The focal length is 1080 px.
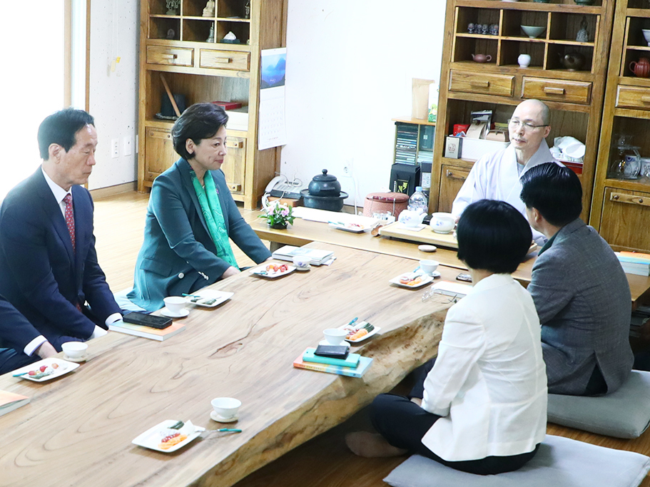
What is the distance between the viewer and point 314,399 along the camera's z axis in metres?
3.08

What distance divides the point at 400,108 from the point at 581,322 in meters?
3.91

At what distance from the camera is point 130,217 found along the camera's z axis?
24.7ft

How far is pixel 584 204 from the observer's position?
6989 millimetres

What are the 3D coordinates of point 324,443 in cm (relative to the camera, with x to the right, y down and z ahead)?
(-1, 72, 387)

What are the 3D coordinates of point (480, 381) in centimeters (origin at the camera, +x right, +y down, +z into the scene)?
(47, 43, 344)

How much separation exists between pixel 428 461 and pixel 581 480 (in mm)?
476

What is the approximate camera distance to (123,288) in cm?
582

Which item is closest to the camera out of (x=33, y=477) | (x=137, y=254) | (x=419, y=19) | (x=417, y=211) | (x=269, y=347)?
(x=33, y=477)

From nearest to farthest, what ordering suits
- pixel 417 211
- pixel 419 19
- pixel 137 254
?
1. pixel 417 211
2. pixel 137 254
3. pixel 419 19

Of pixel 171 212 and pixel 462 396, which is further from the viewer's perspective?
pixel 171 212

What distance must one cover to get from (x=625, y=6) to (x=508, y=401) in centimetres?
386

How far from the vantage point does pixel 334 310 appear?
3.93m

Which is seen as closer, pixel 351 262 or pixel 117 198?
pixel 351 262

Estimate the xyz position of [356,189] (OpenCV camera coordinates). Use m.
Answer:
(0.22, -0.40, 8.18)

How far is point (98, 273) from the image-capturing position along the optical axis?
425 centimetres

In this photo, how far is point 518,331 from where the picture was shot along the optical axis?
10.9ft

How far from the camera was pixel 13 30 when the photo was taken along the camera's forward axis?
726 centimetres

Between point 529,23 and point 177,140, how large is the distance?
344cm

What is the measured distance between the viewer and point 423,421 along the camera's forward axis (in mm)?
3686

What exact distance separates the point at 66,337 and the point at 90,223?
1.61 feet

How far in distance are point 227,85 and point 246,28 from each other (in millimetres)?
526

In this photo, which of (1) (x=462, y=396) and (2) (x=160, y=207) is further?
(2) (x=160, y=207)
